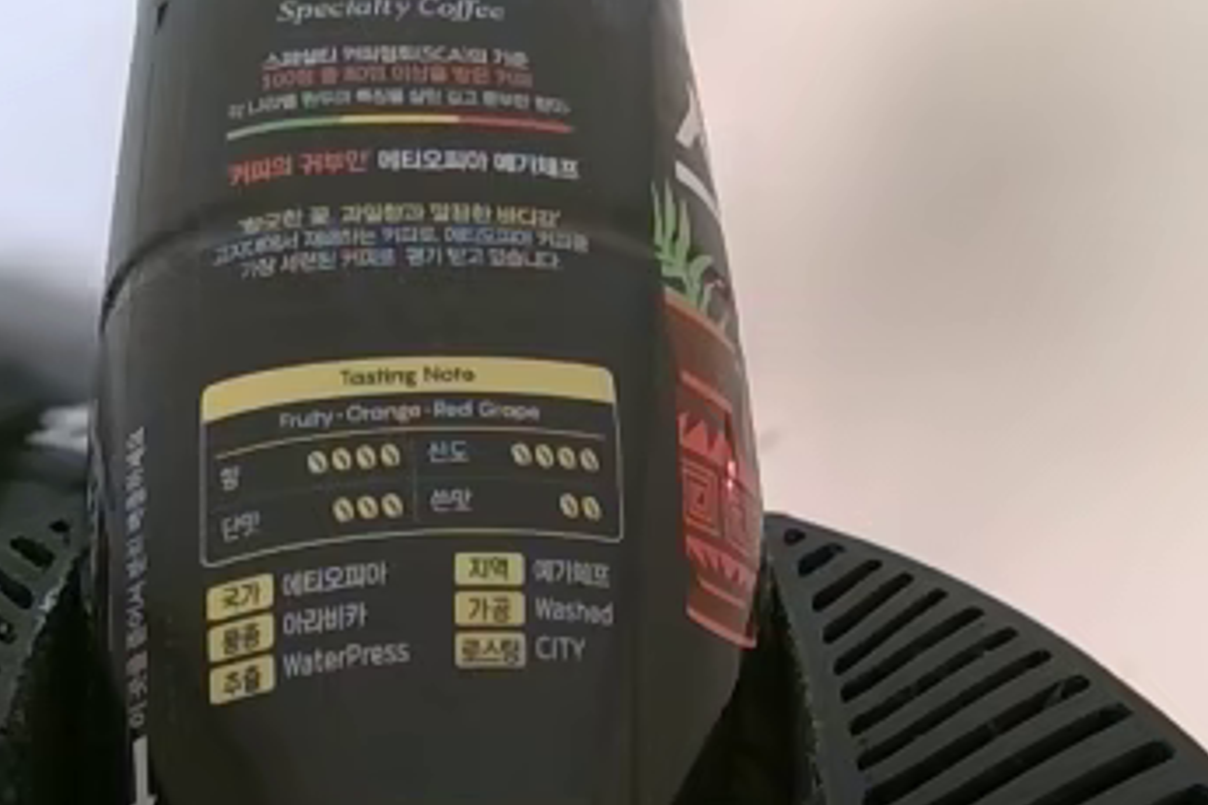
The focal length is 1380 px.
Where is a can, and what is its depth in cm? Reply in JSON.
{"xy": [432, 488], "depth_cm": 9.8}
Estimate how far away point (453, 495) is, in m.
0.10
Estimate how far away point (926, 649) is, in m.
0.10
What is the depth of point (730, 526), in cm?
10.8
